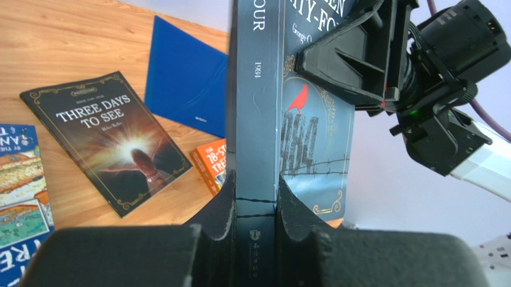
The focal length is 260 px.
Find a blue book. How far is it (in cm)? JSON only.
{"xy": [27, 227], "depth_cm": 25.8}
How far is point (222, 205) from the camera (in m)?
0.097
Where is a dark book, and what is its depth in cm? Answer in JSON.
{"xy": [91, 111], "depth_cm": 38.1}
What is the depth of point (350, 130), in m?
0.211
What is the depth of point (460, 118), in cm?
27.1
